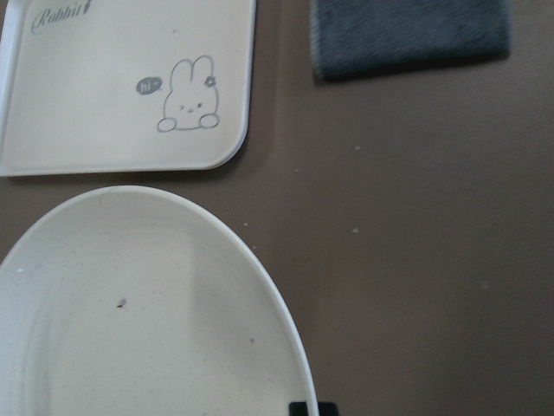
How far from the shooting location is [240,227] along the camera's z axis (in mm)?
295

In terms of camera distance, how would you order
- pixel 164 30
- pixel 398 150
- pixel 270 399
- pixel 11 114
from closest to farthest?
pixel 270 399, pixel 398 150, pixel 164 30, pixel 11 114

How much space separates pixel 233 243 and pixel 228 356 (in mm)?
49

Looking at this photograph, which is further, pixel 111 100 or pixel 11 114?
pixel 11 114

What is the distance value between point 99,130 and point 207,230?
9.78 inches

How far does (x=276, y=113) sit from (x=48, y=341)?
20.3cm

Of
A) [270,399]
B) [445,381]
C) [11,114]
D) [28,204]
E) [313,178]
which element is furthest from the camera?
[11,114]

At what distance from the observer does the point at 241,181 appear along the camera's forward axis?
300 millimetres

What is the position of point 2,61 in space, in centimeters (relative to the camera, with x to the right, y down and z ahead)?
(-29.8, -15.6, 43.0)

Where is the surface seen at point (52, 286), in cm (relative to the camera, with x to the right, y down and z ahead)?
(-11.1, 3.9, 19.7)

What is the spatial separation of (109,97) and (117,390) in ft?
0.883

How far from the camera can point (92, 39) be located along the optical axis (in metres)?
0.390

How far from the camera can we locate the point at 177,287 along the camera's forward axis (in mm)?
179

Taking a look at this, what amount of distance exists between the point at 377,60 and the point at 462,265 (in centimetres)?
13.9

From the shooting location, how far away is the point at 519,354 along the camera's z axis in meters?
0.214

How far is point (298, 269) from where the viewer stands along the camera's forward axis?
272mm

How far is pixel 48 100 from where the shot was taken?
40.1cm

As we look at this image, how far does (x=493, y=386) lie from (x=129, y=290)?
0.649 ft

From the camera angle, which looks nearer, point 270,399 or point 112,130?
point 270,399

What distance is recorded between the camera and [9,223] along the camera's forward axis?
0.398 m

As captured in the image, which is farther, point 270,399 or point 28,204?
point 28,204

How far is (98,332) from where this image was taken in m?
0.194

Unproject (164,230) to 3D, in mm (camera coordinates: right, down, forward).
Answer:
(-50, 10, 178)
